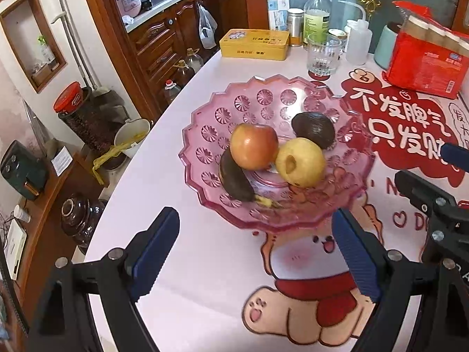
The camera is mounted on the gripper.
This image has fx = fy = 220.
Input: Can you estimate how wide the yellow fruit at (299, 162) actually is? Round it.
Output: The yellow fruit at (299, 162): about 7cm.
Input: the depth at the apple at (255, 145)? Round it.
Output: The camera is 27cm from the apple at (255, 145).
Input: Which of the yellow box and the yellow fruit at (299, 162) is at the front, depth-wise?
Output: Looks like the yellow fruit.
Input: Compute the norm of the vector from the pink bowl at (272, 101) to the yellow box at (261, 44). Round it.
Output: roughly 23cm
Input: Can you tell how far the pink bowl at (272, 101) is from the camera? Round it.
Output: Its depth is about 38cm.
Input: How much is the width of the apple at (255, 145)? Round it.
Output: Maybe 6cm.
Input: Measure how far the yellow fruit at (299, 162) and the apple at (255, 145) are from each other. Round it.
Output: Best guess: 6cm.
